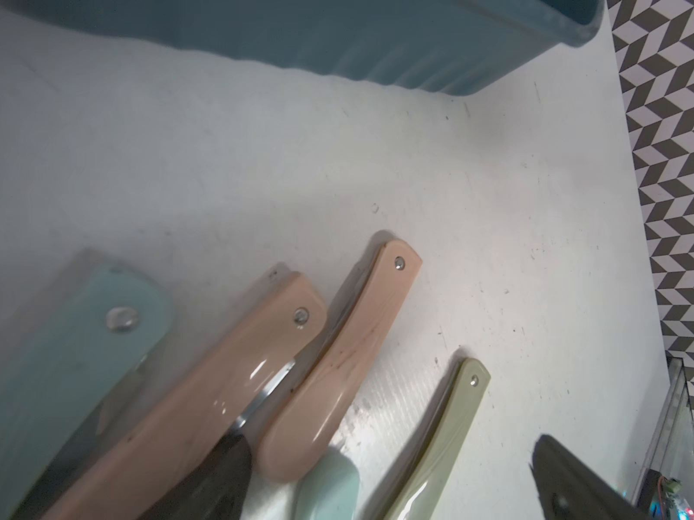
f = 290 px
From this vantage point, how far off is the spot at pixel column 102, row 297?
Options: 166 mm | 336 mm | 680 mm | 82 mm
82 mm
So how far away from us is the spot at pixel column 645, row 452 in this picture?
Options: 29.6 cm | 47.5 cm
29.6 cm
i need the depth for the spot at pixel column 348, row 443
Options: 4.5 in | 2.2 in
4.5 in
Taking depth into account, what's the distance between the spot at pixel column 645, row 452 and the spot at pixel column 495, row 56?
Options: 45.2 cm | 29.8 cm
45.2 cm
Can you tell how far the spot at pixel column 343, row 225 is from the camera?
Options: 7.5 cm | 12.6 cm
12.6 cm
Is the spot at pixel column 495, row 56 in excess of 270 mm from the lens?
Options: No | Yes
No
